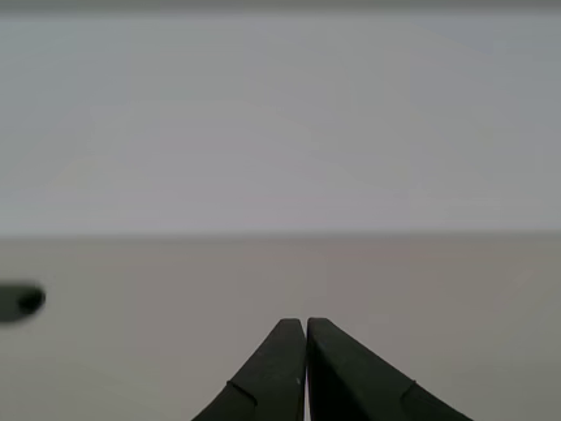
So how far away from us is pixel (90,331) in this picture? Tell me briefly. From where the picture was taken, pixel (90,331) is about 45.2 cm away.
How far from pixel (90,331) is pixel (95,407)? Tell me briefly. Measured in 3D, the distance from pixel (95,407) to pixel (90,331) is 8.4 cm.
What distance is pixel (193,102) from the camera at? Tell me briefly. The estimated depth of pixel (193,102) from the camera is 47.8 cm.
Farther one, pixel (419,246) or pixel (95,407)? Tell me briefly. For pixel (419,246) versus pixel (95,407), the deeper object is pixel (419,246).
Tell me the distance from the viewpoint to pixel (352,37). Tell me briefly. From the lens, pixel (352,37) is about 46.0 cm away.
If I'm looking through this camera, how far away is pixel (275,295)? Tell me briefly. In camera coordinates, pixel (275,295) has a depth of 49.7 cm.
